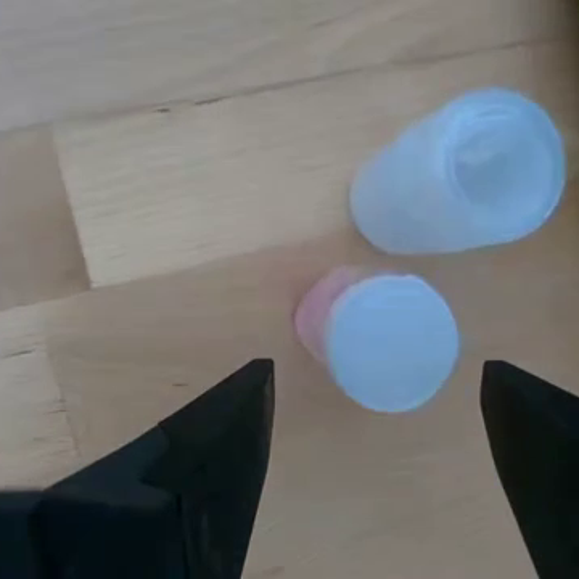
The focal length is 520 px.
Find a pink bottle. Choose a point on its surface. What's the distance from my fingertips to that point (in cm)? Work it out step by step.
Where the fingertips would meet: at (387, 376), depth ≈ 10.9 cm
Pink bottle: at (375, 336), depth ≈ 9.9 cm
Forward = object depth - fingertip depth = 9.9 - 10.9 = -1.0 cm
Right of the fingertips ≈ -0.3 cm
Down from the fingertips ≈ -0.9 cm
Straight-line distance = √(forward² + right² + down²) = √((-1.0)² + (-0.3)² + (-0.9)²) = 1.4 cm
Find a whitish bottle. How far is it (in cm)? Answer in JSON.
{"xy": [467, 169], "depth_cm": 10.4}
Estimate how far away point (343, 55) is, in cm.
16.0
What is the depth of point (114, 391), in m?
0.148
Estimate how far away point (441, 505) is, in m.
0.169
